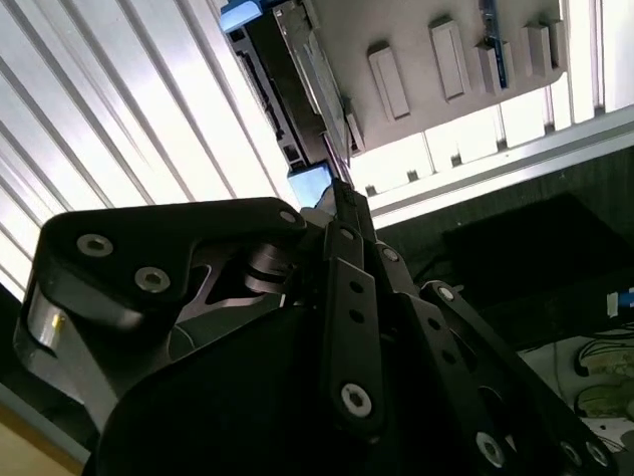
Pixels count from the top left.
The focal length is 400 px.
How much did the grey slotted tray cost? Can't tell from the photo
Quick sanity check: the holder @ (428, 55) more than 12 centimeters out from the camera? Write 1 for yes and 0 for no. 1
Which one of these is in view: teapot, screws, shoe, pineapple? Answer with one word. Screws
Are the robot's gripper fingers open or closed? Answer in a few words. They look closed
